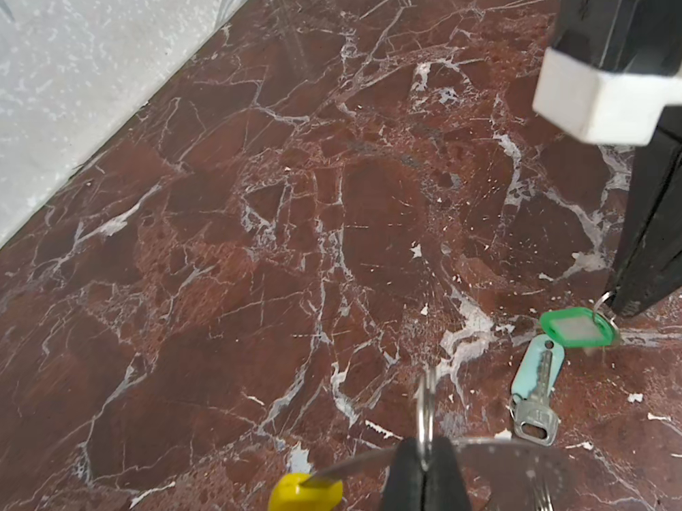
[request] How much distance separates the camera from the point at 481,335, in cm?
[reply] That's 30.6 cm.
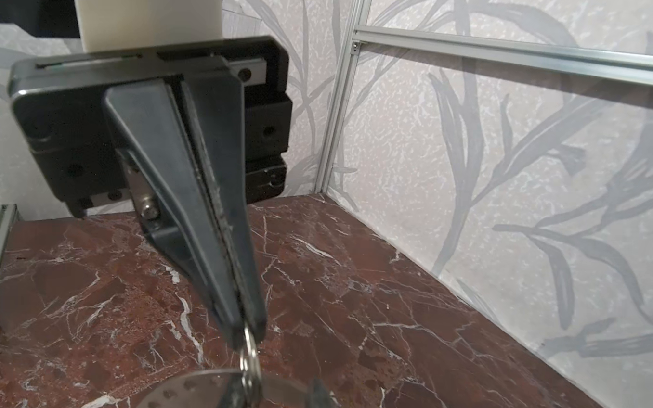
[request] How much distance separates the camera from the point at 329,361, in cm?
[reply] That's 43.8 cm.
